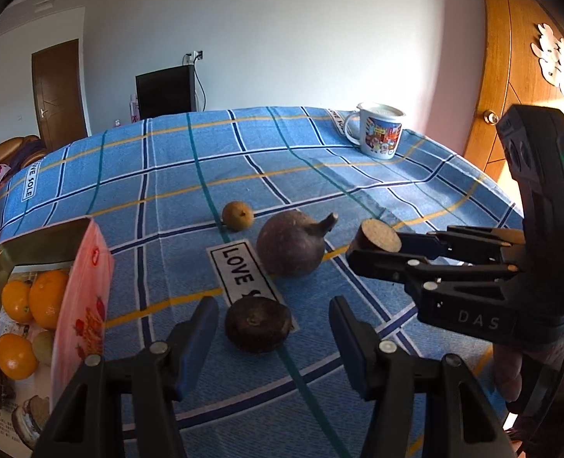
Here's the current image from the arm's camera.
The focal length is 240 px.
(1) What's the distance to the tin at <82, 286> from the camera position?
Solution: Approx. 10.4 cm
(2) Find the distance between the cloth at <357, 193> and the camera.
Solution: Approx. 28.0 cm
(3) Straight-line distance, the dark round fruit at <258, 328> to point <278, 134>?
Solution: Approx. 35.9 cm
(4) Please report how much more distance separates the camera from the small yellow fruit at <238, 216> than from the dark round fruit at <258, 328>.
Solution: Approx. 8.7 cm
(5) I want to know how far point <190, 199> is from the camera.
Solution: Approx. 24.7 cm
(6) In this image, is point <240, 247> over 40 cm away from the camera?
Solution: No
